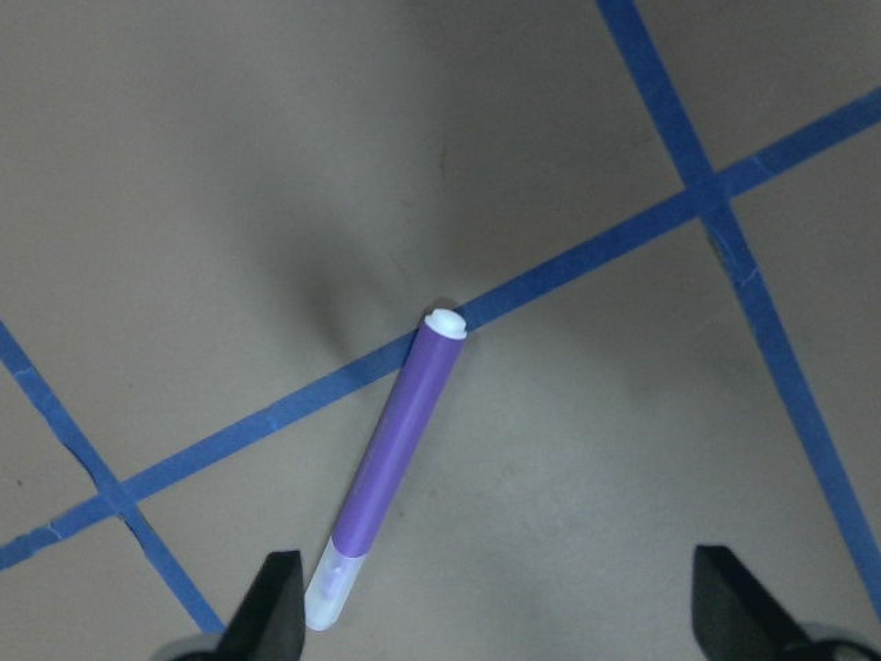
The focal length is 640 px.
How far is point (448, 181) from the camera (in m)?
0.21
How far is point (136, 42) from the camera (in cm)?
20.1
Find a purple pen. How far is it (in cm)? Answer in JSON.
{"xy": [442, 333], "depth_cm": 21.0}
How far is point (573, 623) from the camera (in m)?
0.25
